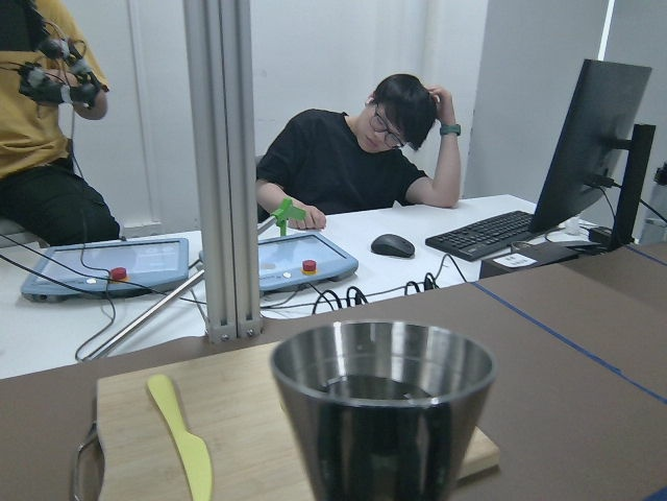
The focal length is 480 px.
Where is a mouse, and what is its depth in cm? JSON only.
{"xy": [388, 244], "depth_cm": 115.5}
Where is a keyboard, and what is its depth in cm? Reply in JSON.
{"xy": [475, 240], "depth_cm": 122.7}
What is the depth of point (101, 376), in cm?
53.0
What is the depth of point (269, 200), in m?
1.484
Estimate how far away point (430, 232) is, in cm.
132.7
